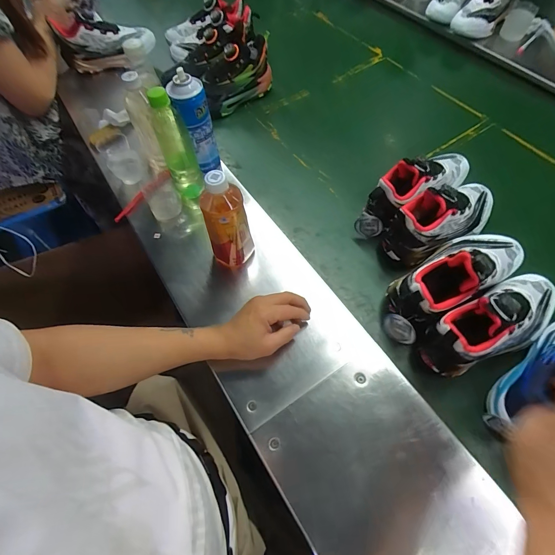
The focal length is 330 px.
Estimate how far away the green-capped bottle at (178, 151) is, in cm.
61.7
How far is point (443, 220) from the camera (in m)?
0.558
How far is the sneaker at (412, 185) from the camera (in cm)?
63.8
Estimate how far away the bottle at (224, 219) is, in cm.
54.7
